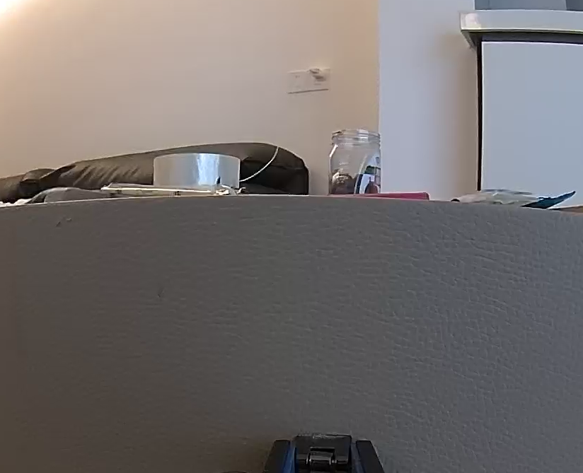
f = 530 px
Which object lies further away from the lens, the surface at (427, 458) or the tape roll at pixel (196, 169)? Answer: The tape roll at pixel (196, 169) is further away.
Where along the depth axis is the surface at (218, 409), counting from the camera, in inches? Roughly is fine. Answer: That's 6 in.
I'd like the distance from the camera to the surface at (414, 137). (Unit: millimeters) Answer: Roughly 1300 mm from the viewpoint.
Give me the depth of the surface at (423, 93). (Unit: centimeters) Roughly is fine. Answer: The camera is 128 cm from the surface at (423, 93).
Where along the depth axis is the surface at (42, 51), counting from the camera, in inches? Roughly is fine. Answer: It's about 110 in away.
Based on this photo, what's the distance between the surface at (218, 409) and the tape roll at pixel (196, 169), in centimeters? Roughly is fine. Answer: My estimate is 40 cm.
